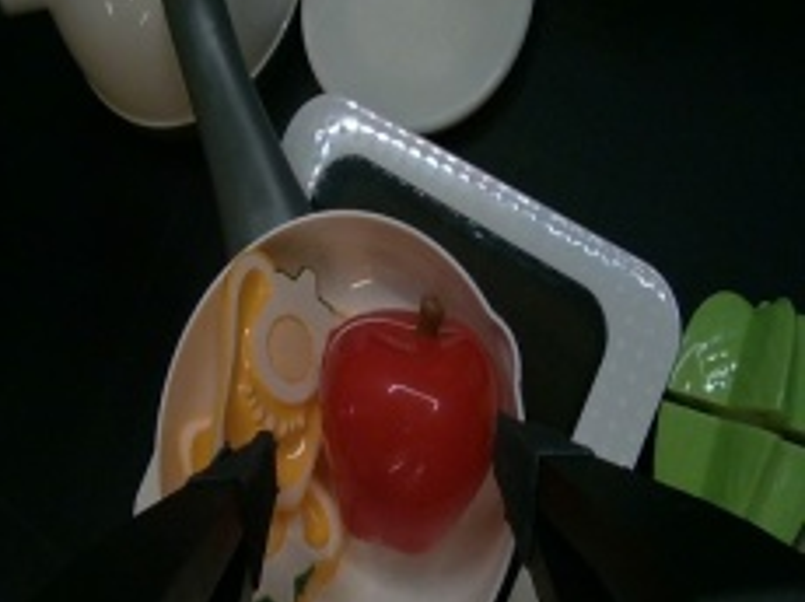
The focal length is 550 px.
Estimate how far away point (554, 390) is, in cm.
19.3
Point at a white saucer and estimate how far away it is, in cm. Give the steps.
Position in the image: (418, 33)
Edge pixels: (306, 35), (523, 35)
Size in the image = 523 - 306 = 217 px
True size ≈ 9.5 cm
Depth = focal length × true size / size in the image = 550 × 9.5 / 217 = 24.1 cm
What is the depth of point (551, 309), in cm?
19.8
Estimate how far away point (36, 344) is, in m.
0.268
